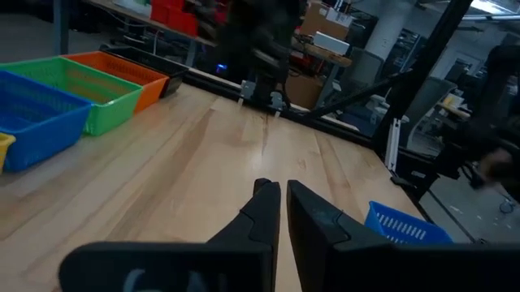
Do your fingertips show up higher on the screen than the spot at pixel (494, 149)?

No

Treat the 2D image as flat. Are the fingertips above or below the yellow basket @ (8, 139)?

Below

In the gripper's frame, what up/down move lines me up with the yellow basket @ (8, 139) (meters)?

Down 0.021 meters

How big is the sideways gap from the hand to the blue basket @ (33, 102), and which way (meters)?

Left 0.324 meters

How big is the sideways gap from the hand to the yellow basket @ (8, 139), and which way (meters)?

Left 0.252 meters

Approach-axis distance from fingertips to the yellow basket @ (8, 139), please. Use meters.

Roughly 0.139 meters

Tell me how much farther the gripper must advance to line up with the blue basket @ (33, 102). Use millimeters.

Roughly 258 millimeters

